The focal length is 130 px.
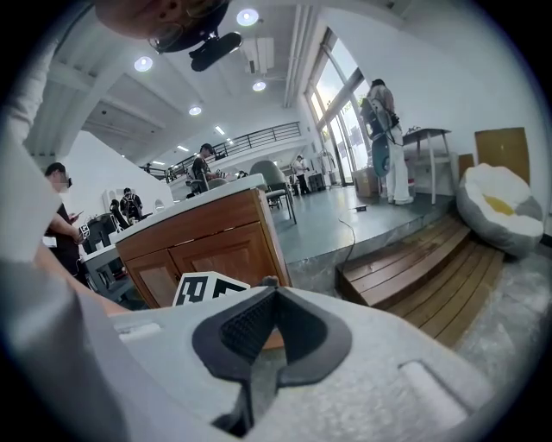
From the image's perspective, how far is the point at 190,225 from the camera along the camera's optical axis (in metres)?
0.290

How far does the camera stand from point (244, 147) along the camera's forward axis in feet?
17.749

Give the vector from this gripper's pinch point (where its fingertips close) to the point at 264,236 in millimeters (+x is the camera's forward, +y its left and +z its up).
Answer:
(194, 23, 25)

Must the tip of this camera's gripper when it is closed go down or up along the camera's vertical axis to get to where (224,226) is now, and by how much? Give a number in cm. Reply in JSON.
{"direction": "up", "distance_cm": 4.6}

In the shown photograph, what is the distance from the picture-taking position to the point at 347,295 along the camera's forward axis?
652 millimetres

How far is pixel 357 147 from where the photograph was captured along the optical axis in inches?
117.72

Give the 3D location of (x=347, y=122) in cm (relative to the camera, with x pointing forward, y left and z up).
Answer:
(295.2, -202.2, 294.5)

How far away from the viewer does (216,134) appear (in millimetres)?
4886

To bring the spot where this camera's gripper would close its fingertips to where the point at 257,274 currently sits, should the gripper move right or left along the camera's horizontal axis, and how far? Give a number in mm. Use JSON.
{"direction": "left", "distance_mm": 44}

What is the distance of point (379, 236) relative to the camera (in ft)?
2.459

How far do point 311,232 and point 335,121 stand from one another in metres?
4.368

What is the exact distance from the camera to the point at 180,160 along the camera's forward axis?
16.295 feet

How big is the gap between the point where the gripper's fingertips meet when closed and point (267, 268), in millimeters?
221

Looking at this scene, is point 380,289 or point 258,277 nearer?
point 258,277

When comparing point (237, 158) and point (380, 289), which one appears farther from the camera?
point (237, 158)

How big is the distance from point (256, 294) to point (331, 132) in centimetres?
520.2

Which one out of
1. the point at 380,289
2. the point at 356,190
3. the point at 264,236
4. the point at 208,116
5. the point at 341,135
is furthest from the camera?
the point at 208,116

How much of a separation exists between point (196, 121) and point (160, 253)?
6638mm

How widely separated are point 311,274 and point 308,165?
5.264 metres

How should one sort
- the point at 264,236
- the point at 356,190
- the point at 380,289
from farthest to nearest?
the point at 356,190 > the point at 380,289 > the point at 264,236

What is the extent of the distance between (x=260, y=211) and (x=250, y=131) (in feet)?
21.390

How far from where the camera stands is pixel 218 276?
0.511ft

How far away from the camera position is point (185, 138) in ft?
14.708

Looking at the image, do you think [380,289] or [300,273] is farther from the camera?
[300,273]

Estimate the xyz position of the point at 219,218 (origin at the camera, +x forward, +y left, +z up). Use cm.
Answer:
(29.0, 13.5, 1.2)

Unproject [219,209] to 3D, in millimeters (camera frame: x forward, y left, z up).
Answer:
(285, 133, 33)

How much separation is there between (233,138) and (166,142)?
3044 mm
